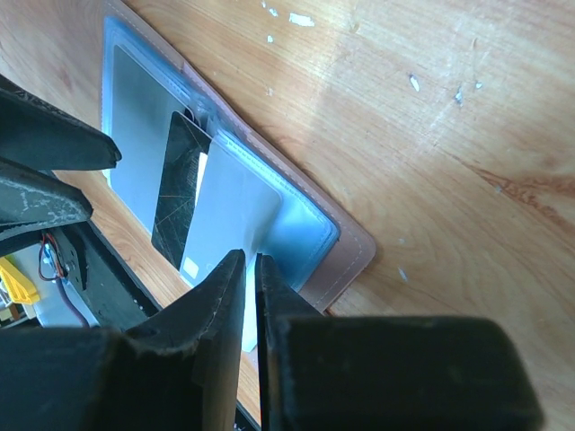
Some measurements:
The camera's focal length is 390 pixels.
Prompt: Distance from camera: which is greater, the greyish-white card @ (x=234, y=211) or the surface at (x=558, y=291)?
Response: the greyish-white card @ (x=234, y=211)

Prompt: Please determine how far apart the surface at (x=167, y=164) and the surface at (x=558, y=291) are.
Response: roughly 14.3 centimetres

Prompt: I'm checking: the surface at (x=233, y=80) further than 7 centimetres from the camera? Return a boolean.
Response: true

Prompt: At what distance from the camera does the surface at (x=517, y=324) appear?
Response: roughly 9.8 centimetres

